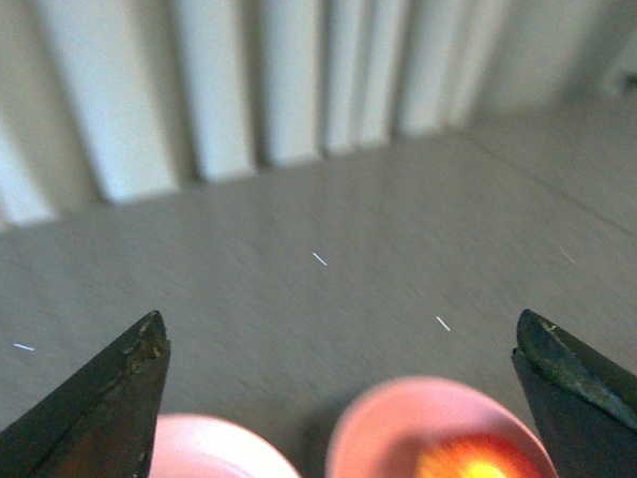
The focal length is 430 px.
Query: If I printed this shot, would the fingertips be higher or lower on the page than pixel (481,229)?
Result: Lower
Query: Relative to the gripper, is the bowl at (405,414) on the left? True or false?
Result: False
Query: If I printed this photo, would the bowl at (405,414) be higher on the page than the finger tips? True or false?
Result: False
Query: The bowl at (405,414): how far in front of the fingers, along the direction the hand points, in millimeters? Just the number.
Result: 108
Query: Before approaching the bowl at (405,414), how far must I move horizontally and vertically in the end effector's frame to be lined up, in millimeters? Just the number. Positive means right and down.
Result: [66, 184]
